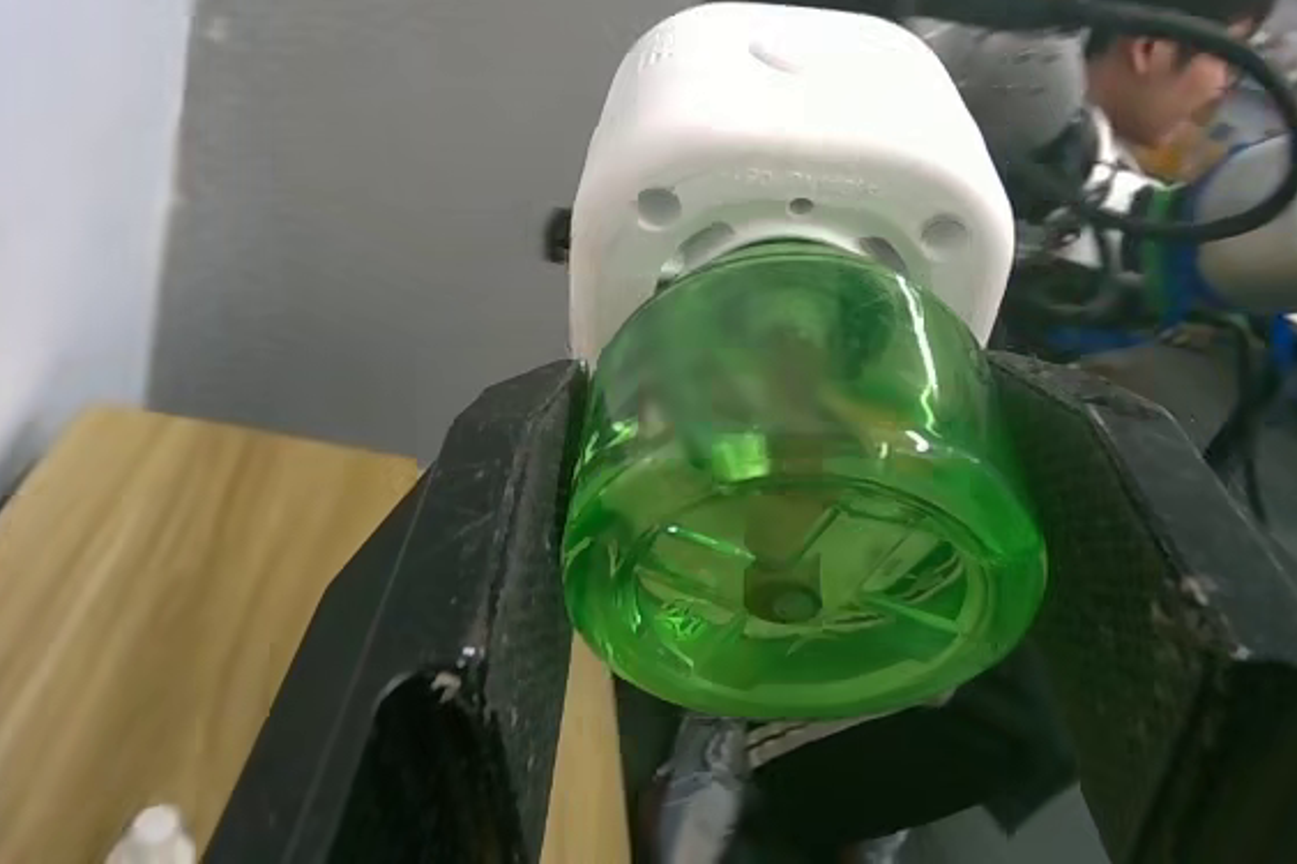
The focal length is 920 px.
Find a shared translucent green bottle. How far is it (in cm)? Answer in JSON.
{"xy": [800, 540], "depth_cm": 8.0}
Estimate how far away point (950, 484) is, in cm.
7.5
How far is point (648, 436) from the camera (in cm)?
7.9
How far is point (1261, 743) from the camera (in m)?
0.059
